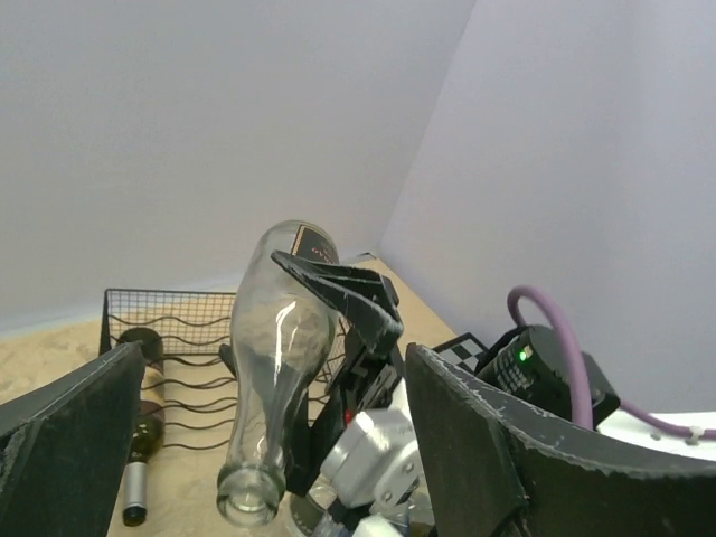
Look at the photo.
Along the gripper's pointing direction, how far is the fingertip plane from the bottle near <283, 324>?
About 3.9 in.
